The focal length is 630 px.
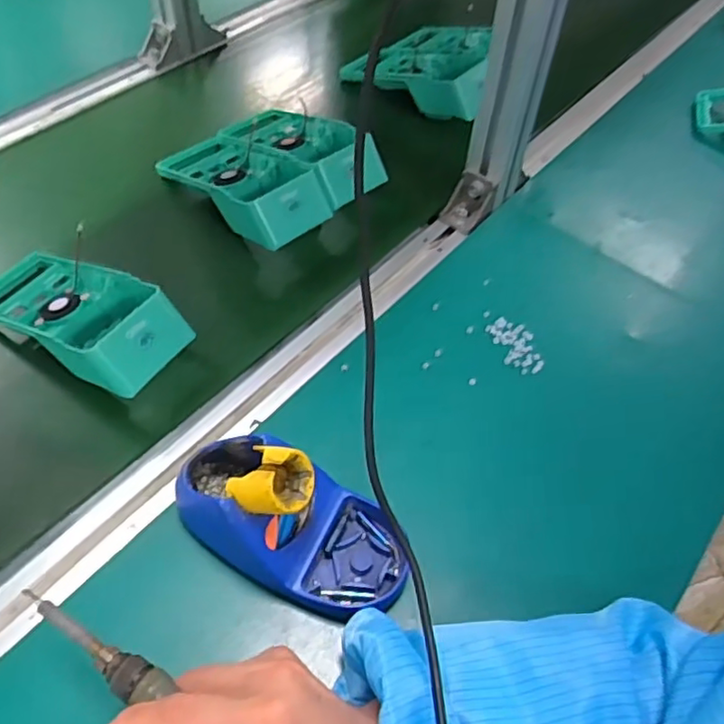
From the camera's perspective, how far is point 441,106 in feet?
2.36

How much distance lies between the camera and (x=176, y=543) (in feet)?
1.34

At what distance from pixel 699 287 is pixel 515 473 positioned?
24.4cm

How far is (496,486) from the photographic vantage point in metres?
0.50

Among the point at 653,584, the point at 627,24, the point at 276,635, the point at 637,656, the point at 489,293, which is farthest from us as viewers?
the point at 627,24

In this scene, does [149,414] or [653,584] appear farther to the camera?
[149,414]

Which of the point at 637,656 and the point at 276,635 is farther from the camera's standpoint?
the point at 276,635

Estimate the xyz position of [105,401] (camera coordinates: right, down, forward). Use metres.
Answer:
(-0.202, 0.031, 0.494)

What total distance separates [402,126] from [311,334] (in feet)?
1.19

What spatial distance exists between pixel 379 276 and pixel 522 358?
0.493ft

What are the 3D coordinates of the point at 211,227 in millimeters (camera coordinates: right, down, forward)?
(-148, -132, 629)

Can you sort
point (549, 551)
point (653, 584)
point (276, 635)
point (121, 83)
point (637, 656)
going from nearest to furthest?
point (637, 656) < point (276, 635) < point (653, 584) < point (549, 551) < point (121, 83)

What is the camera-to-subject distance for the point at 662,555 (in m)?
0.45

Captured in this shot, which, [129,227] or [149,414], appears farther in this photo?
[129,227]

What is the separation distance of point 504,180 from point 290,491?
0.40 m

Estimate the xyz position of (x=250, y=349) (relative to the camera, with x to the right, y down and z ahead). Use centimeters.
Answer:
(-9.3, -1.0, 52.7)

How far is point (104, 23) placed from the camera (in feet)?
3.29

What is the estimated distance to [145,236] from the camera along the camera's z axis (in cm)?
61.5

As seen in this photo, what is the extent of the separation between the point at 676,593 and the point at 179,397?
1.262 ft

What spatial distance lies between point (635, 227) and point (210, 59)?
1.857ft

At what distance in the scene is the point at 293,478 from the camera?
0.37m

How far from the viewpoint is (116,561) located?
0.40 meters

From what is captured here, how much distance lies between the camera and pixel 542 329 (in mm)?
549
